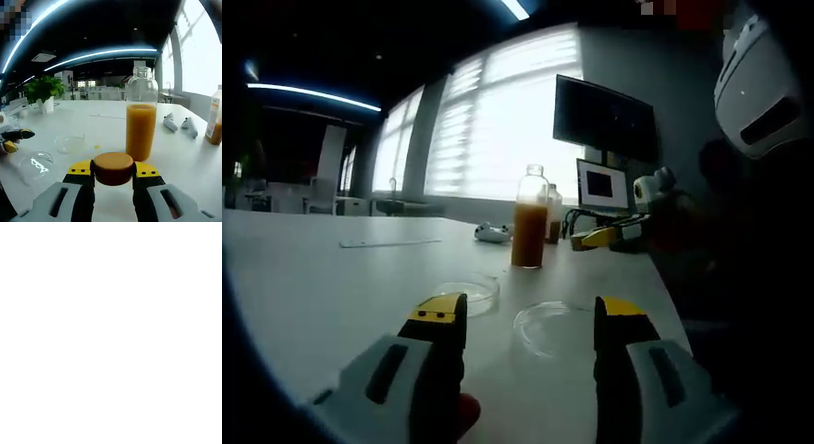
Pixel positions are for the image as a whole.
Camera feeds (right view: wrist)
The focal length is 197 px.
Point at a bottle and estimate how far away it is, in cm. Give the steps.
Pixel: (527, 227)
Edge pixels: (515, 214), (547, 217)
Apparent size = √((547 − 515)² + (217 − 214)²) = 32 px
Real size ≈ 6.7 cm
Depth = focal length × real size ÷ apparent size = 197 × 6.7 ÷ 32 = 41.2 cm
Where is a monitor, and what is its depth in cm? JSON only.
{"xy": [604, 115], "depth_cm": 85.6}
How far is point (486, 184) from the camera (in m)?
1.633
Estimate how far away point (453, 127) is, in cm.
190.2
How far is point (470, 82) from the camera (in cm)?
184.2
